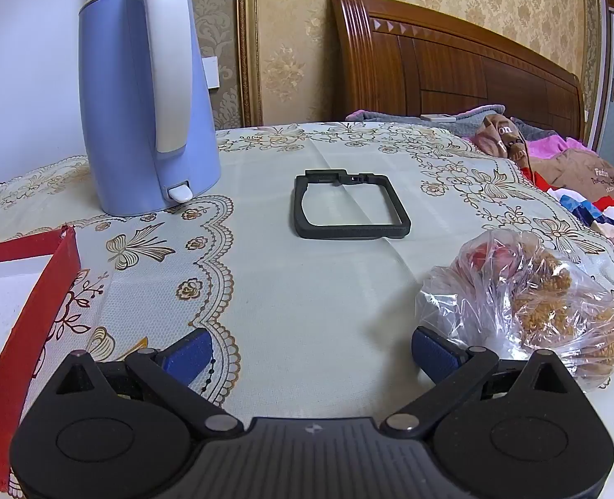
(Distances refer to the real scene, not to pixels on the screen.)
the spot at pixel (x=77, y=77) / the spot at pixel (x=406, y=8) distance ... 102cm.
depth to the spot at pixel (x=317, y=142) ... 42cm.
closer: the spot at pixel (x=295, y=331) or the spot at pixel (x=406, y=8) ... The spot at pixel (x=295, y=331).
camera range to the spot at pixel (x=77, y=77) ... 60cm.
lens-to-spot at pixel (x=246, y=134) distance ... 47cm.
